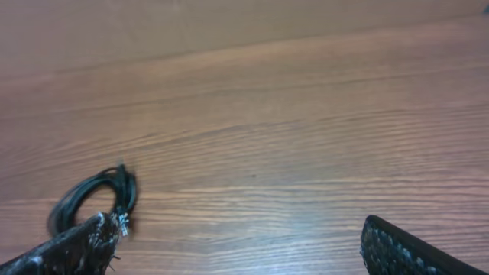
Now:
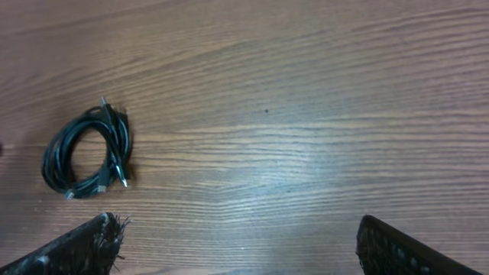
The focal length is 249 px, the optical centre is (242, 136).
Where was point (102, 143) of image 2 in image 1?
[109, 199]
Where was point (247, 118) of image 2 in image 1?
[237, 181]
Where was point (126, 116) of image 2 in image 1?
[135, 177]
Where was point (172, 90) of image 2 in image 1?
[177, 158]
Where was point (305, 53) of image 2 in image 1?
[284, 134]
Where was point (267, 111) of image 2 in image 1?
[254, 176]
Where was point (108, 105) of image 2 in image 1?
[123, 165]
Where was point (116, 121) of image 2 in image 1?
[127, 179]
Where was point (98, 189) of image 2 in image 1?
hidden
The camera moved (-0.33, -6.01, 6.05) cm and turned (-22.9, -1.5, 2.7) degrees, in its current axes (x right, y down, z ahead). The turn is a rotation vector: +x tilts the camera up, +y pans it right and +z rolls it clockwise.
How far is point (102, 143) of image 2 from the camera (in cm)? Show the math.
Match in image 1: (109, 199)
Lens distortion: small
Corrected for the turn = (109, 199) rotated by (22.9, 1.5, -2.7) degrees = (121, 104)
Disparity in y = 104 - 143 = -39 px
Pixels from centre = 104 - 136 = -32 px
Depth = (focal length * move down - pixels from centre * move ahead) / disparity = (249 * (-6.01) - (-32) * 6.05) / (-39) = (-1496.49 - (-193.6)) / (-39) = -1302.89 / (-39) = 33.4 cm
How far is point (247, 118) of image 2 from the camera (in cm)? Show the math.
Match in image 1: (237, 181)
Lens distortion: small
Corrected for the turn = (237, 181) rotated by (22.9, 1.5, -2.7) degrees = (243, 80)
Disparity in y = 80 - 118 = -38 px
Pixels from centre = 80 - 136 = -56 px
Depth = (focal length * move down - pixels from centre * move ahead) / disparity = (249 * (-6.01) - (-56) * 6.05) / (-38) = (-1496.49 - (-338.8)) / (-38) = -1157.69 / (-38) = 30.5 cm
